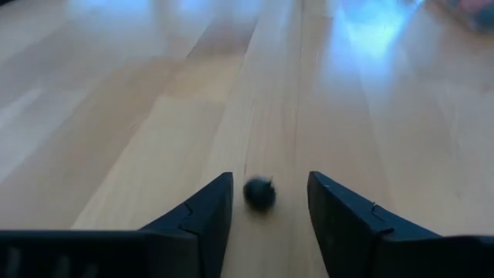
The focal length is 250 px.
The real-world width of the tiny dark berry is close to 1.4 cm.
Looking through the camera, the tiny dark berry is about 10.9 cm away.
